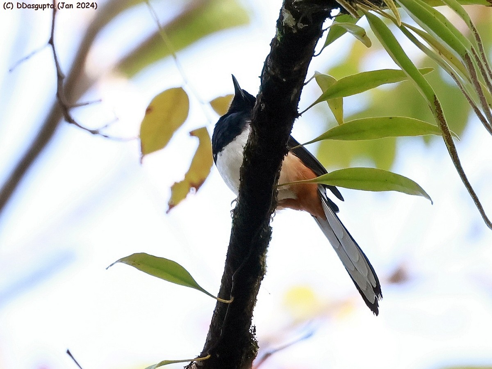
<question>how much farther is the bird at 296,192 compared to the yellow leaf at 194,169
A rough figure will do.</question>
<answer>The bird at 296,192 is farther by 11 centimeters.</answer>
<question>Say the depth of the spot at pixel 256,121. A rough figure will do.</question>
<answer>The spot at pixel 256,121 sits about 41 centimeters away.</answer>
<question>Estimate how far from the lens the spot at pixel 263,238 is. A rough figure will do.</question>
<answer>It's about 44 centimeters away.</answer>
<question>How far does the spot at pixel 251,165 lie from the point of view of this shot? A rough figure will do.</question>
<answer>Estimated at 42 centimeters.</answer>
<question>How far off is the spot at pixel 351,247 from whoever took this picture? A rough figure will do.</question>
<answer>Depth: 60 centimeters.</answer>
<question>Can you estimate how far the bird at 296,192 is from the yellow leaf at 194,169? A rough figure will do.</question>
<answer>Around 13 centimeters.</answer>
